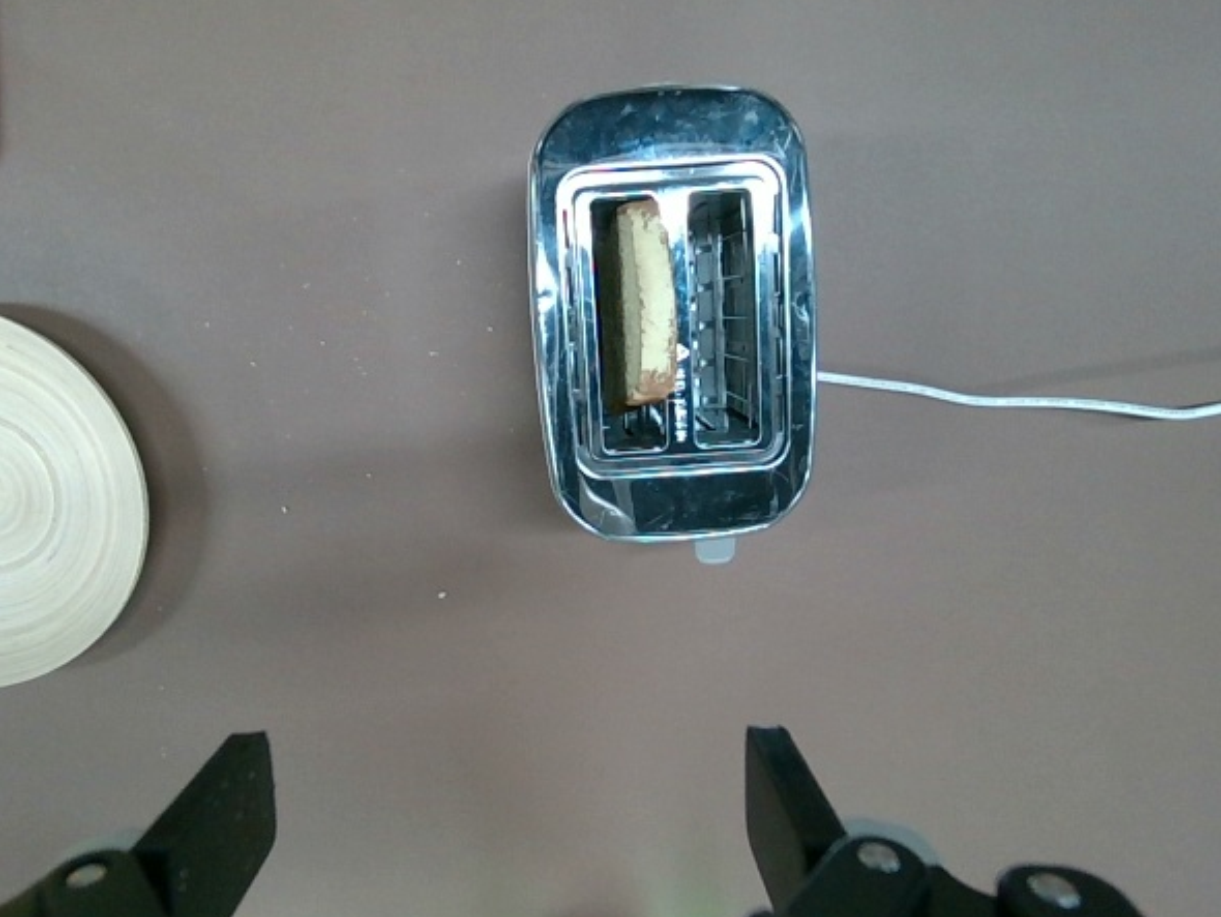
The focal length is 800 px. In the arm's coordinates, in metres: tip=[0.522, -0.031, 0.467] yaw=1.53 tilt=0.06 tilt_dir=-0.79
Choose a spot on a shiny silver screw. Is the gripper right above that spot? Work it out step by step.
Shiny silver screw: pixel (1048, 884)
Spot straight below the gripper: (559, 477)
Offset right in the picture ~ 0.071 m
Offset up in the picture ~ 0.017 m (measured in the arm's xy plane; from this camera angle, the point appears below the landing spot)
Picture right, in the arm's axes = (cos(yaw), sin(yaw)) = (cos(1.53), sin(1.53)) = (0.041, 0.999)
Picture up, in the arm's axes = (-sin(yaw), cos(yaw)) = (-0.999, 0.041)
Move = offset right * picture right + offset up * picture up = 0.071 * (0.041, 0.999) + 0.017 * (-0.999, 0.041) = (-0.014, 0.072) m
Target = tip + move = (0.522, -0.031) + (-0.014, 0.072) = (0.508, 0.041) m
Distance to move = sqrt((-0.014)**2 + 0.072**2) = 0.073 m
Lined up (within 0.02 m)? 0.073 >= 0.02, so no
